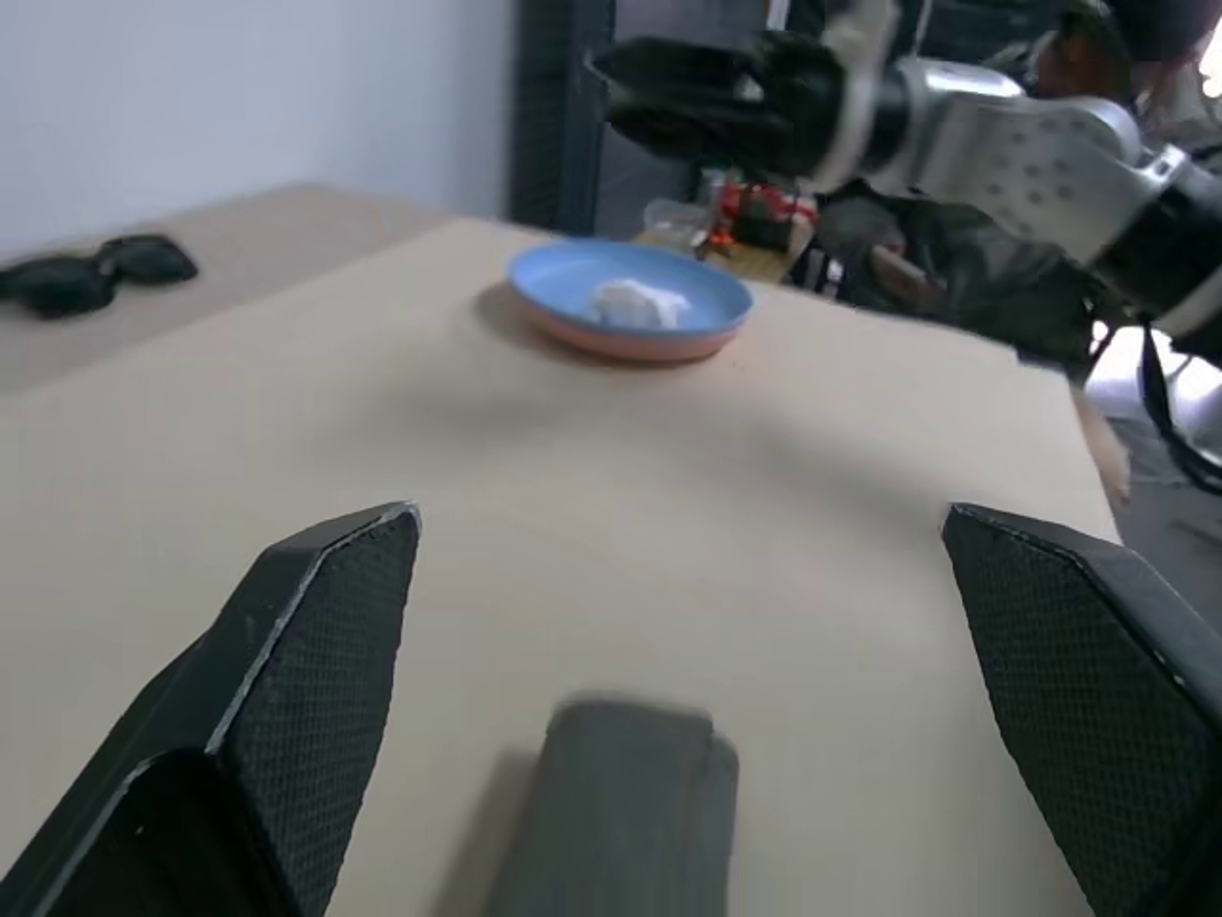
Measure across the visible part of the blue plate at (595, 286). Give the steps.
Real size: about 19.2 cm
Opposite edges: (509, 280), (751, 299)
Size in pixels = sqrt((751 - 509)^2 + (299 - 280)^2) = 243 px
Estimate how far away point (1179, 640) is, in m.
0.064
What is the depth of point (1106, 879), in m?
0.066
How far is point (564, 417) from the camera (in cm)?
45.8
